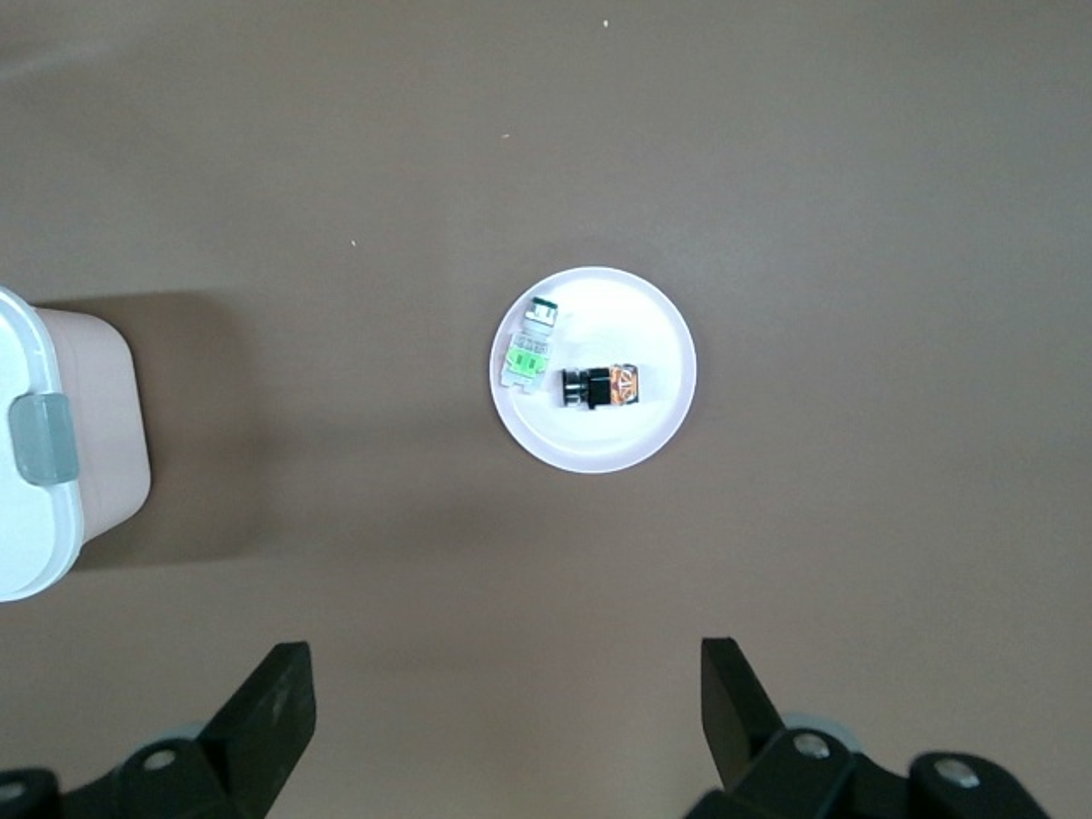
which nearer the white lidded box at pixel (52, 444) or the pale pink plate at pixel (598, 451)	The white lidded box.
the pale pink plate at pixel (598, 451) width, estimated	19 cm.
the orange switch at pixel (601, 388) depth (from camera)	59 cm.
